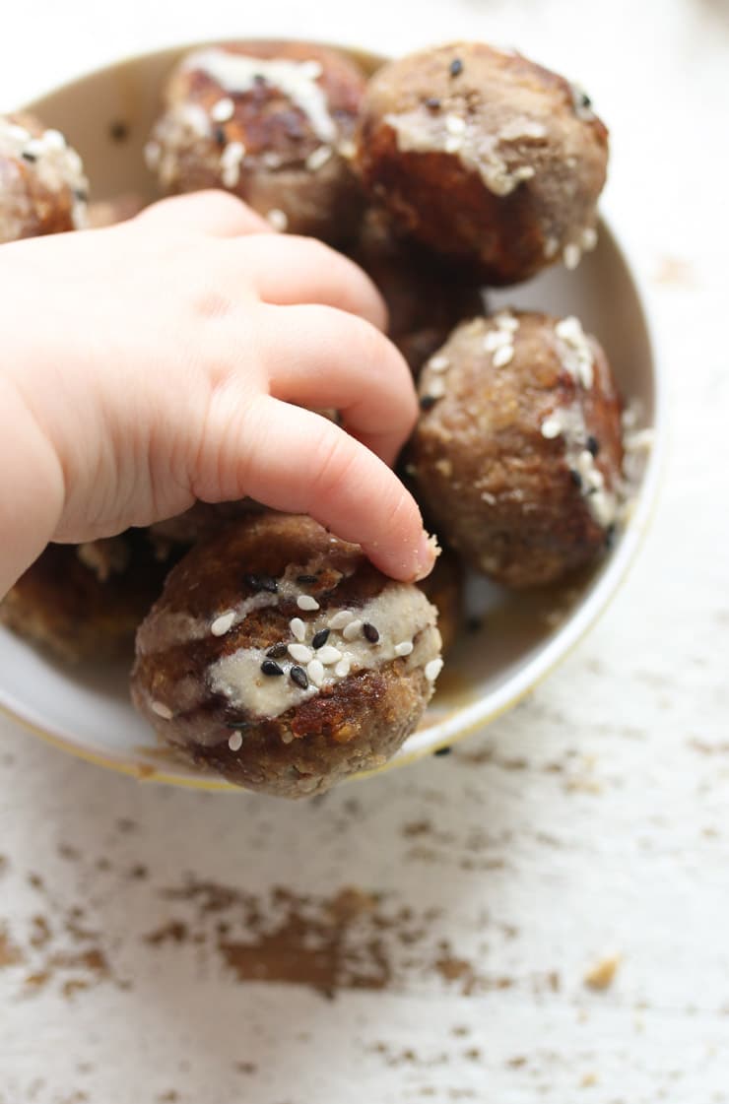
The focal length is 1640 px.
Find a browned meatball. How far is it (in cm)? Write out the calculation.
Pixel: (284, 657)
Edges: (138, 648), (438, 668)
Apparent size = √((438 − 138)² + (668 − 648)²) = 301 px
True size ≈ 3.8 cm
Distance = focal length × true size / apparent size = 1640 × 3.8 / 301 = 20.7 cm
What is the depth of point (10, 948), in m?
0.27
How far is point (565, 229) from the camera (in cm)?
23.3
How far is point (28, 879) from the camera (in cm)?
26.8
